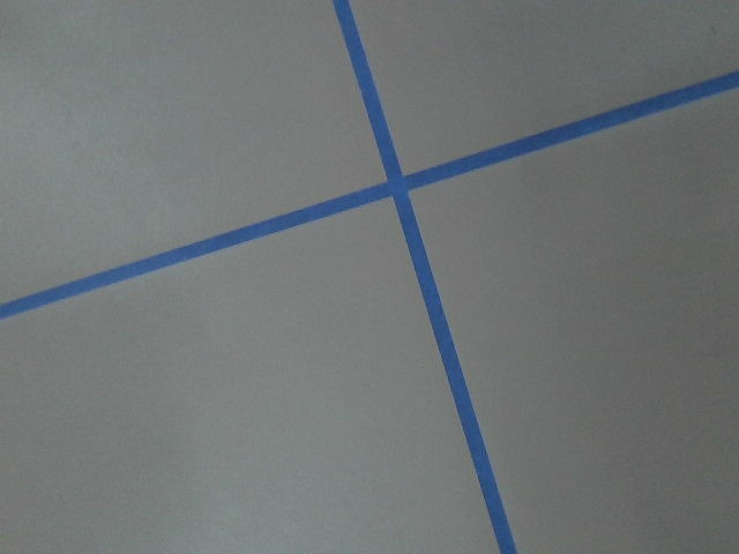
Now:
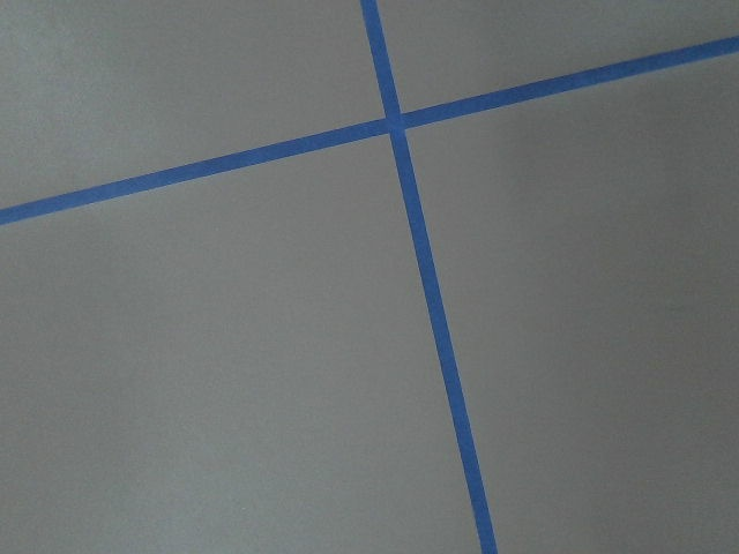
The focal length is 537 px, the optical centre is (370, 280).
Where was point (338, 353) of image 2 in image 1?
[357, 420]
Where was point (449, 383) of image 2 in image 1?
[472, 447]
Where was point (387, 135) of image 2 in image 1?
[390, 198]
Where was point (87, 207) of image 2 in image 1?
[108, 289]
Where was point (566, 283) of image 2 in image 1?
[587, 336]
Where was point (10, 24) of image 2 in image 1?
[32, 122]
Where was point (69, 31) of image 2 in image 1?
[85, 124]
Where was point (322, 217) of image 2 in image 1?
[332, 284]
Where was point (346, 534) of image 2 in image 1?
out of view
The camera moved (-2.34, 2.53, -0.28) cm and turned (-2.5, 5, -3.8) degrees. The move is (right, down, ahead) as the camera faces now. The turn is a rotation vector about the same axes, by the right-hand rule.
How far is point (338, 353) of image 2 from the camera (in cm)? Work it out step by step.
Same point in image 1: (357, 420)
Lens distortion: small
Corrected for the turn = (357, 420) rotated by (2.5, -5, 3.8) degrees = (302, 393)
Shift in y = 393 − 353 = 40 px
Pixels from centre = 393 − 280 = 113 px
Depth = (focal length × move down − pixels from centre × move ahead) / shift = (537 × 2.53 − 113 × (-0.28)) / 40 = (1358.61 − (-31.64)) / 40 = 1390.25 / 40 = 34.8 cm
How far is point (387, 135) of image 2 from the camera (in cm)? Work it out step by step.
Same point in image 1: (390, 198)
Lens distortion: small
Corrected for the turn = (390, 198) rotated by (2.5, -5, 3.8) degrees = (349, 174)
Shift in y = 174 − 135 = 39 px
Pixels from centre = 174 − 280 = -106 px
Depth = (focal length × move down − pixels from centre × move ahead) / shift = (537 × 2.53 − (-106) × (-0.28)) / 39 = (1358.61 − 29.68) / 39 = 1328.93 / 39 = 34.1 cm
